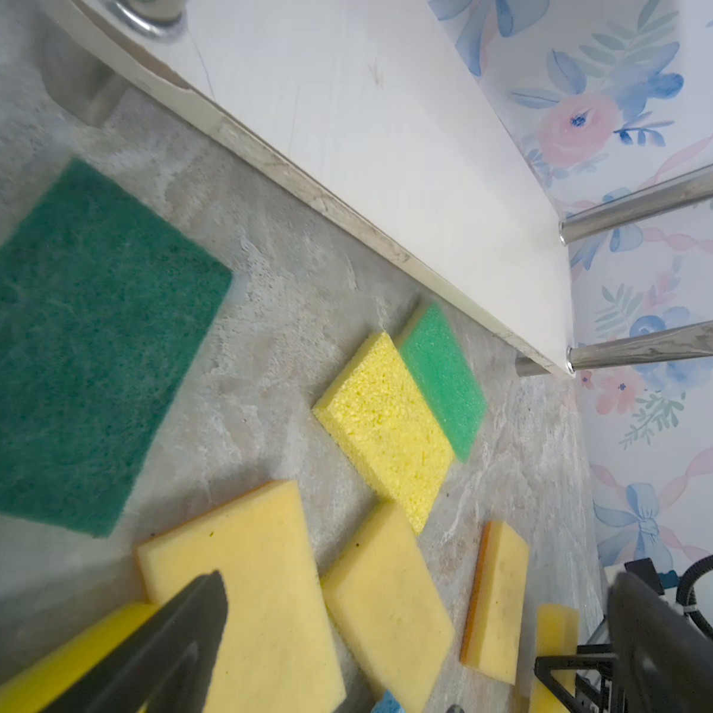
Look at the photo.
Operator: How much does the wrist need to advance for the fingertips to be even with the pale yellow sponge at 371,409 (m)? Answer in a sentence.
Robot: The fingertips would draw even with the pale yellow sponge at 371,409 after a forward move of 0.166 m.
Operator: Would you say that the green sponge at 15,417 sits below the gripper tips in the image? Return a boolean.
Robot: False.
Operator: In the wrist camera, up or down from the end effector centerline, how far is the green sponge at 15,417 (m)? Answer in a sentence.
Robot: For the arm to point straight at the green sponge at 15,417, its up/down shift in the gripper's own frame is 0.016 m up.
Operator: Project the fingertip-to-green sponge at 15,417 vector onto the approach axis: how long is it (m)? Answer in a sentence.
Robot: Along where the gripper points, the separation between its tips and the green sponge at 15,417 is 0.048 m.
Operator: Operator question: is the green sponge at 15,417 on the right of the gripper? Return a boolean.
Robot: false
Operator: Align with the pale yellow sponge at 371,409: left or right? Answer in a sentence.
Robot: To line up with the pale yellow sponge at 371,409, the gripper must shift left.
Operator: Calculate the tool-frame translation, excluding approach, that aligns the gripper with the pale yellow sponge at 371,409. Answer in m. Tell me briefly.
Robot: You'd move 0.027 m left and 0.057 m down.
